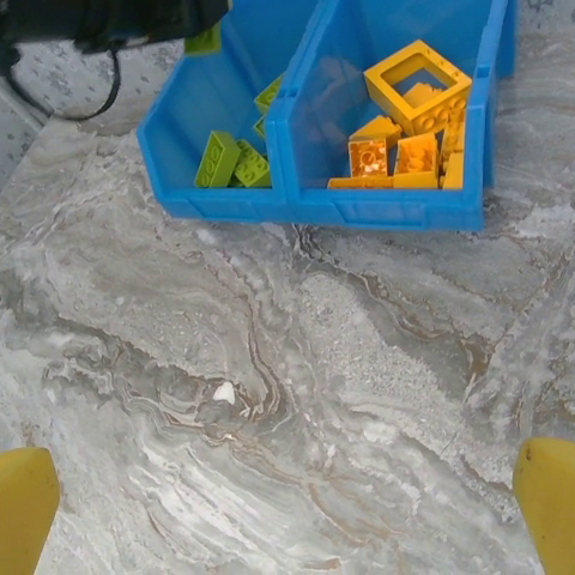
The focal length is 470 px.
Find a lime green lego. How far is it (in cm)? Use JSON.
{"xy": [222, 152], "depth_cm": 45.2}
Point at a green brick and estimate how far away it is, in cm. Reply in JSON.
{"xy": [209, 36], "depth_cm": 35.0}
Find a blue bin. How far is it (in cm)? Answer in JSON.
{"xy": [325, 42], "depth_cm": 40.2}
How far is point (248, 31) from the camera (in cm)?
52.4
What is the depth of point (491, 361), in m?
0.322
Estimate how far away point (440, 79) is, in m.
0.448
